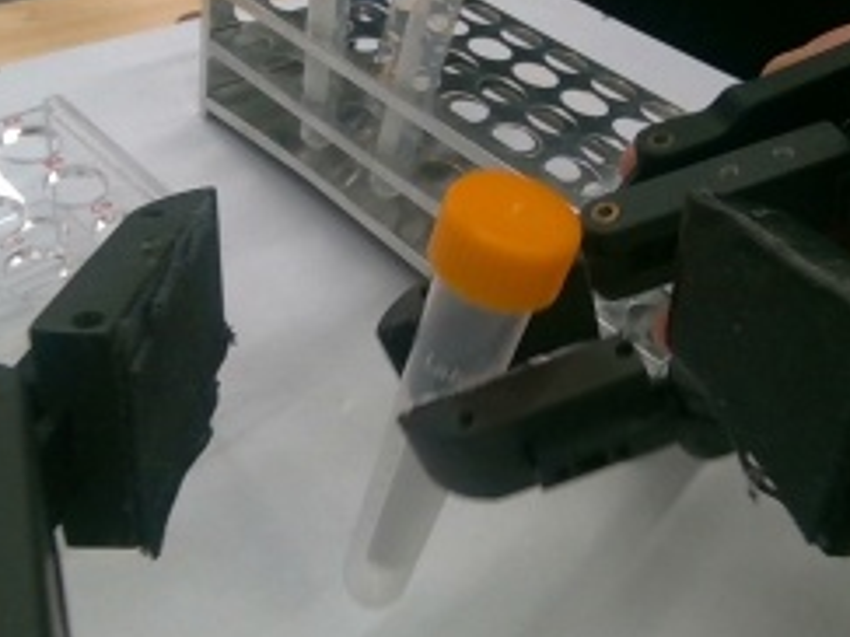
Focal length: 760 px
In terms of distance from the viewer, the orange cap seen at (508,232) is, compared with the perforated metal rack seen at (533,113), closer.
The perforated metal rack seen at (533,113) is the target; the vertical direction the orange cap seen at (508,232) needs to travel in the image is up.
